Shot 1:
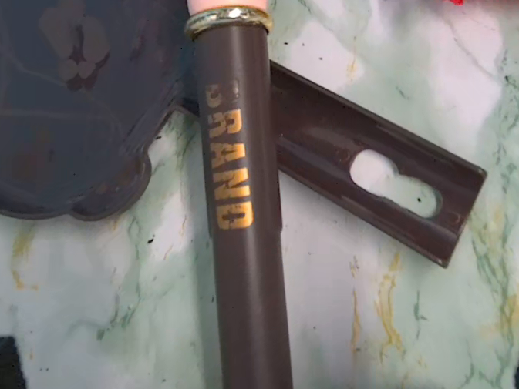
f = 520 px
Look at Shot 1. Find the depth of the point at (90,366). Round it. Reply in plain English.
Roughly 0.20 meters from the viewpoint.
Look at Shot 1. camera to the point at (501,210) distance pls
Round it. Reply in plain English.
Roughly 0.17 meters.
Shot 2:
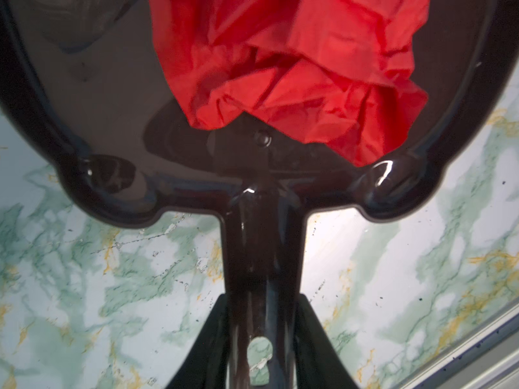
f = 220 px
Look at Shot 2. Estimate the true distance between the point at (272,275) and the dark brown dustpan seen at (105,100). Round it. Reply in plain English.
That's roughly 0.08 meters.
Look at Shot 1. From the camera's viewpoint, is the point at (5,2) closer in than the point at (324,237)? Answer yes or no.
No.
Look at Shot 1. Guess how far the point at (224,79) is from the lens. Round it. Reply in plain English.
Somewhere near 0.16 meters.
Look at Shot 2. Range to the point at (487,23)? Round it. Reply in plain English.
0.07 meters.
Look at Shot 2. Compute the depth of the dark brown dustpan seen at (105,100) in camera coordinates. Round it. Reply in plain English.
About 0.07 meters from the camera.
